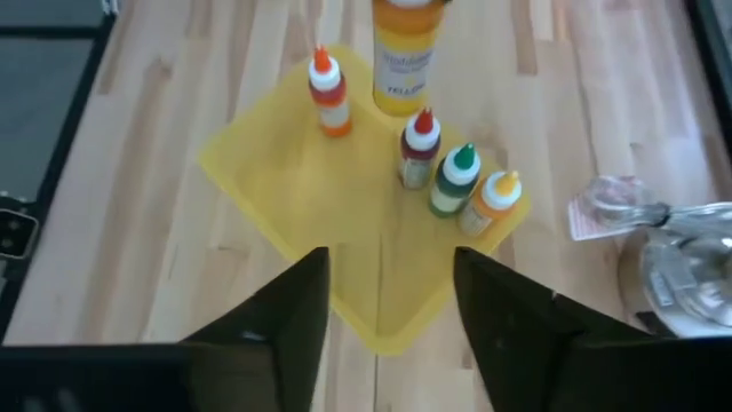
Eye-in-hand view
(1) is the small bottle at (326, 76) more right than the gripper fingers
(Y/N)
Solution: N
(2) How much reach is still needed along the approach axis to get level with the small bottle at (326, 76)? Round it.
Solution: Roughly 10 inches.
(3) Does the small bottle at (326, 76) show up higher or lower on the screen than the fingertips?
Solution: Higher.
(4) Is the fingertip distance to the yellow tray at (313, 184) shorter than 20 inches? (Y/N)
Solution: Y
